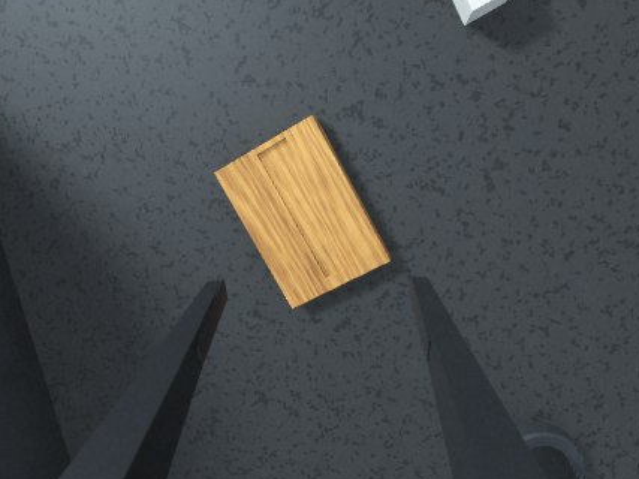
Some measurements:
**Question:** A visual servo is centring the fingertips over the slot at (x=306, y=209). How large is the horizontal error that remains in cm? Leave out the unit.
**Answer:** 7

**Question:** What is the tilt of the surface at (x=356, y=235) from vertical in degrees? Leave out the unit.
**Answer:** 90

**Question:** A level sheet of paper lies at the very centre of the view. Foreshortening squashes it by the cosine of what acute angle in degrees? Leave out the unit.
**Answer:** 17

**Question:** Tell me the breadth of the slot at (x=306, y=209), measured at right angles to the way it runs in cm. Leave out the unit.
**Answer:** 4

